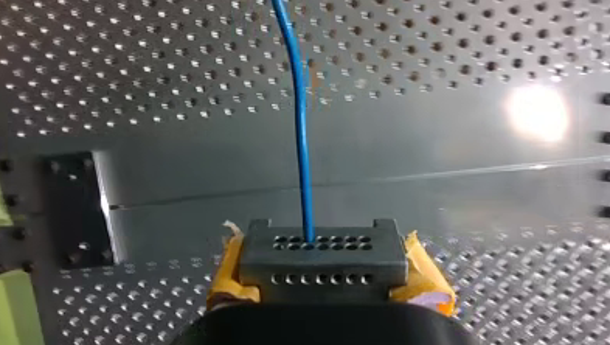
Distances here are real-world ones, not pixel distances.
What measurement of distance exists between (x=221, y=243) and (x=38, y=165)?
0.556ft

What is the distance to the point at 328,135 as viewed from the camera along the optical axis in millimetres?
383

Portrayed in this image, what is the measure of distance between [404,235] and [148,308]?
236mm

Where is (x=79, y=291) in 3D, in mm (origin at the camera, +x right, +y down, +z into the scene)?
(-202, 107, 422)

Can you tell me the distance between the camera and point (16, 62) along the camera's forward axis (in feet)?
1.30

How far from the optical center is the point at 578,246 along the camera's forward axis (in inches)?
14.90

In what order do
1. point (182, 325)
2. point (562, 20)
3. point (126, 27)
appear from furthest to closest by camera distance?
1. point (182, 325)
2. point (126, 27)
3. point (562, 20)

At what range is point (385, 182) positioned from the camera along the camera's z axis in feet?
1.26

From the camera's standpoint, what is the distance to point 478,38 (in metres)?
0.36

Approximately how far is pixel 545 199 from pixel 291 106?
0.720 ft

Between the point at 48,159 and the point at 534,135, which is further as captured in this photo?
the point at 48,159

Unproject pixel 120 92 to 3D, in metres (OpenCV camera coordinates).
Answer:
(-0.152, -0.066, 0.391)

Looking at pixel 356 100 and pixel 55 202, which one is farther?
pixel 55 202

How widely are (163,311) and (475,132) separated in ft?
1.01

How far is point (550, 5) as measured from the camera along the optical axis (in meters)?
0.35

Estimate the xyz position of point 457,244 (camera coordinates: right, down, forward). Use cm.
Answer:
(12.7, 6.0, 38.7)

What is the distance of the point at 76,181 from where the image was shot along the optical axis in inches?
15.80

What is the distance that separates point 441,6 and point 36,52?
32.7cm

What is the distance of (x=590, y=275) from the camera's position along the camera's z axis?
14.99 inches

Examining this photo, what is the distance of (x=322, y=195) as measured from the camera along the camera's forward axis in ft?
1.28

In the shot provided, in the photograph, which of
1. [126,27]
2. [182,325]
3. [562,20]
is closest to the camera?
[562,20]

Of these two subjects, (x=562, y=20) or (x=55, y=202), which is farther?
(x=55, y=202)
